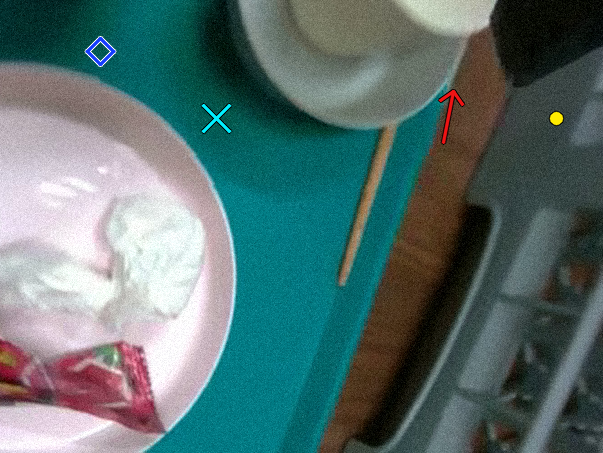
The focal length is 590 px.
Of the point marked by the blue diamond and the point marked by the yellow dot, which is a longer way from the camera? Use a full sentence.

Of the two, the point marked by the blue diamond and the point marked by the yellow dot, the farther is the point marked by the yellow dot.

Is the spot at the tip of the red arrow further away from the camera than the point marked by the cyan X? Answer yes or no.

yes

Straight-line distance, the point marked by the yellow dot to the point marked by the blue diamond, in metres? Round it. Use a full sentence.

A straight line from the point marked by the yellow dot to the point marked by the blue diamond would be 0.24 m long.

